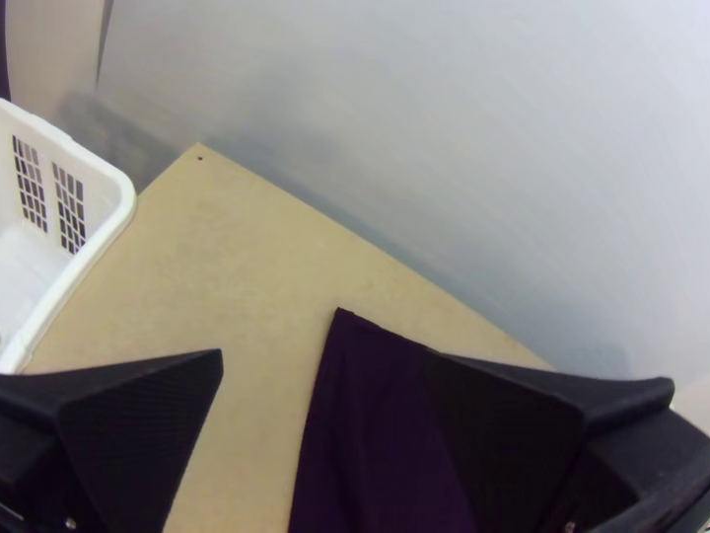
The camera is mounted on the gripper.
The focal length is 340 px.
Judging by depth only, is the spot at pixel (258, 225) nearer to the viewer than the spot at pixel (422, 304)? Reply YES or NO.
YES.
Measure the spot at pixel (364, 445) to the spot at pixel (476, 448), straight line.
About 295 mm.
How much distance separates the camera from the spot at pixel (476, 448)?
About 72 mm.
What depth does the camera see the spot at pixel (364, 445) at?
About 329 mm.
